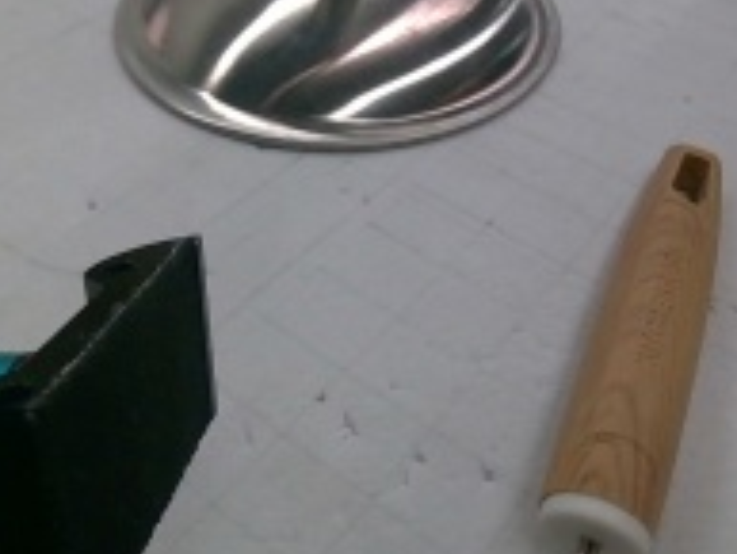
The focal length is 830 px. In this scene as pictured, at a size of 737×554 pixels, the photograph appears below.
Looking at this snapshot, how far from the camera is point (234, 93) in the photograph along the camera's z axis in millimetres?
243

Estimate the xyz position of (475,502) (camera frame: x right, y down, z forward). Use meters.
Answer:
(0.021, 0.044, 0.164)

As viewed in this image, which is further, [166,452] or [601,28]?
[601,28]

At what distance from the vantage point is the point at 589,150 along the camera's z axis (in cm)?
23.7

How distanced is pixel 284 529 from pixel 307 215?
3.36 inches

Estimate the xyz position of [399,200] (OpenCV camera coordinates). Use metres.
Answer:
(0.009, -0.021, 0.222)

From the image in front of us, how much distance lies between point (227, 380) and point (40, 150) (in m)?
0.097

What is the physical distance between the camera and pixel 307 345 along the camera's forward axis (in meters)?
0.189

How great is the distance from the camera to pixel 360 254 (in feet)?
0.683

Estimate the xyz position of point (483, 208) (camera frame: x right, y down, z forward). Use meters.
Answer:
(0.031, -0.019, 0.220)

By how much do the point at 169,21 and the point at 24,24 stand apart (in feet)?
0.161

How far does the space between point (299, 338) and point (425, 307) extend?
0.100 feet

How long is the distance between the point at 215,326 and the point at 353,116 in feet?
0.260

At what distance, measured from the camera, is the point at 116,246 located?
0.210 meters

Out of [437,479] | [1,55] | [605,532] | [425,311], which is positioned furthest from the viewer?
[1,55]

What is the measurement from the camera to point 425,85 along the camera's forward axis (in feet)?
0.813

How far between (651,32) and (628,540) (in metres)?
0.199

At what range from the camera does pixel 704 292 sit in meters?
0.184

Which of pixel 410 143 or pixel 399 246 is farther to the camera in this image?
pixel 410 143

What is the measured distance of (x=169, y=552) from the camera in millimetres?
158

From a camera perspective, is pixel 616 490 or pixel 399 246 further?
pixel 399 246

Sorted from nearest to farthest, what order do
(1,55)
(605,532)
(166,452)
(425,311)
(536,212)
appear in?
(166,452) < (605,532) < (425,311) < (536,212) < (1,55)

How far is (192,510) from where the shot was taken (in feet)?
0.535
